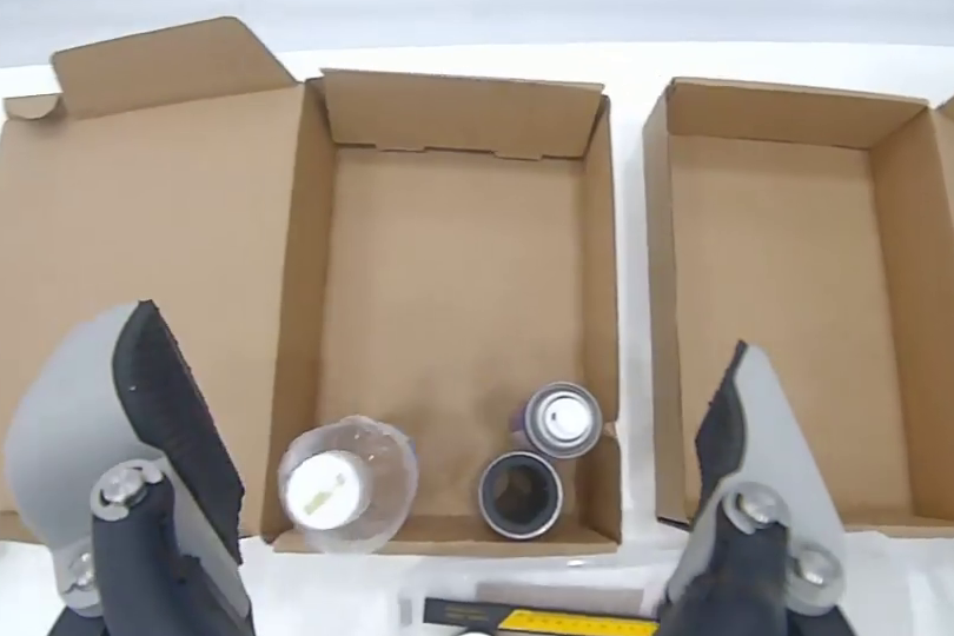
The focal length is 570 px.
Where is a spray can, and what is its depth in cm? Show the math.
Pixel: (558, 419)
Endpoints: (521, 421), (602, 421)
Apparent size = 602 - 521 = 81 px
True size ≈ 4.6 cm
Distance = focal length × true size / apparent size = 570 × 4.6 / 81 = 32.4 cm
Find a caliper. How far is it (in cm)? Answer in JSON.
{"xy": [569, 625], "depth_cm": 37.8}
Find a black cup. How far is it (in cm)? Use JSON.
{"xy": [519, 494], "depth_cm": 34.5}
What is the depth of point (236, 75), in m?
0.397
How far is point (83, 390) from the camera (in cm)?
9.1
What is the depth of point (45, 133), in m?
0.440
